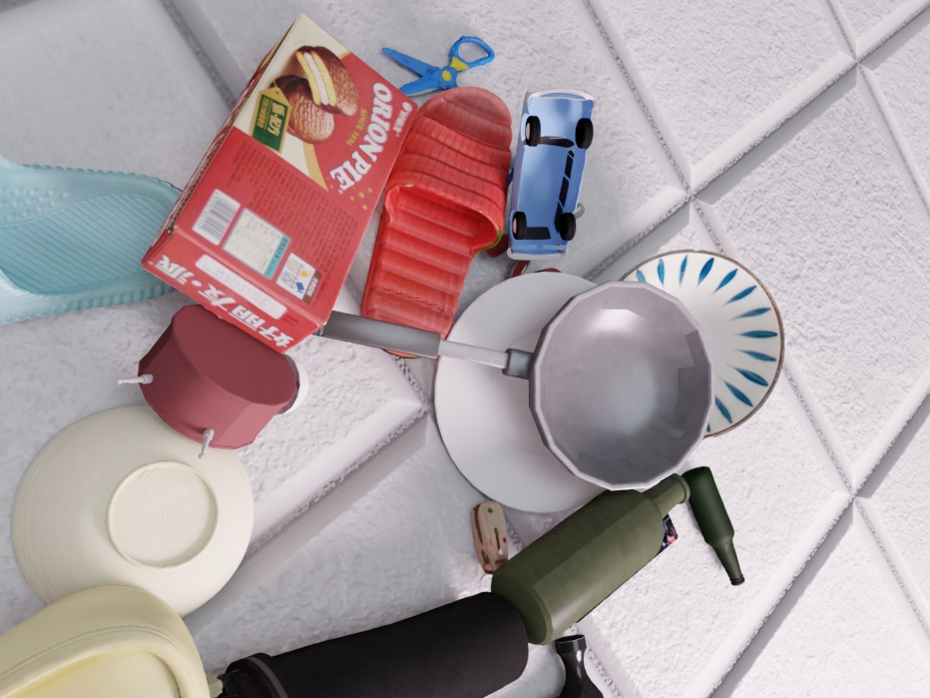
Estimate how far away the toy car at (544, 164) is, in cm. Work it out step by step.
Opposite edges: (560, 90), (537, 257)
True span ≈ 13.9 cm
Apparent span = √((560 − 537)² + (257 − 90)²) = 169 px
Focal length ≈ 920 px
Depth = focal length × true span / apparent span = 920 × 13.9 / 169 = 75.7 cm
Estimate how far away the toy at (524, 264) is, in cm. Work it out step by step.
Opposite edges: (485, 252), (585, 208)
True span ≈ 9.8 cm
Apparent span = √((585 − 485)² + (252 − 208)²) = 109 px
Depth = focal length × true span / apparent span = 920 × 9.8 / 109 = 82.7 cm
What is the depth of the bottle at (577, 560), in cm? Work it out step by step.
Opposite edges: (517, 612), (686, 482)
True span ≈ 18.1 cm
Apparent span = √((686 − 517)² + (612 − 482)²) = 213 px
Depth = focal length × true span / apparent span = 920 × 18.1 / 213 = 78.2 cm
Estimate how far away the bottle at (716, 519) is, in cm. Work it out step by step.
Opposite edges: (691, 469), (737, 585)
True span ≈ 12.4 cm
Apparent span = √((737 − 691)² + (585 − 469)²) = 125 px
Depth = focal length × true span / apparent span = 920 × 12.4 / 125 = 91.3 cm
